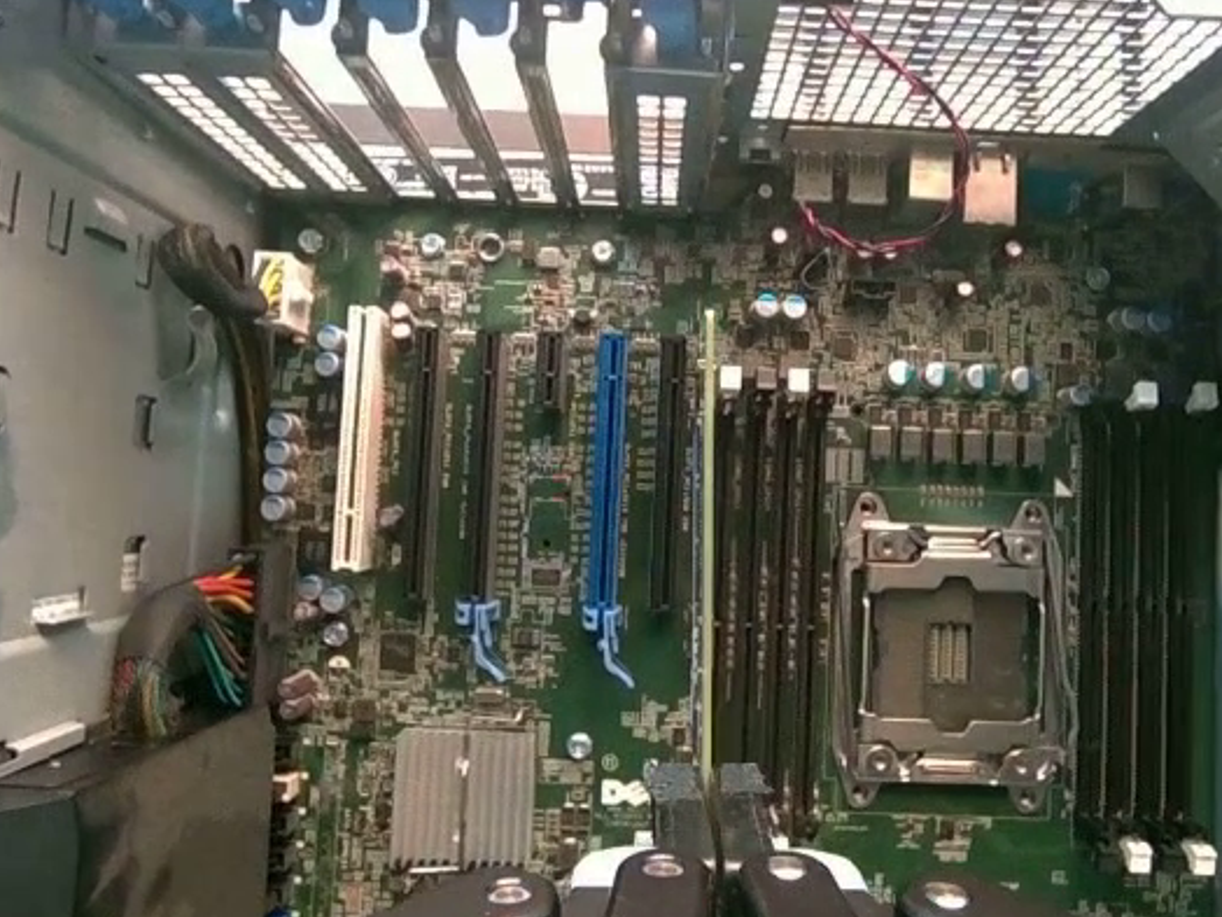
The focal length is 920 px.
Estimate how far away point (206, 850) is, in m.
0.238
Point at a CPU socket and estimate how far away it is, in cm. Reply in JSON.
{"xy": [940, 654], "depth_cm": 30.5}
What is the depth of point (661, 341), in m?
0.306
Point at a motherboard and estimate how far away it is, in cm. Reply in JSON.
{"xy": [740, 409], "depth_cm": 30.8}
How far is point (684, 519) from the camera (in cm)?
30.7
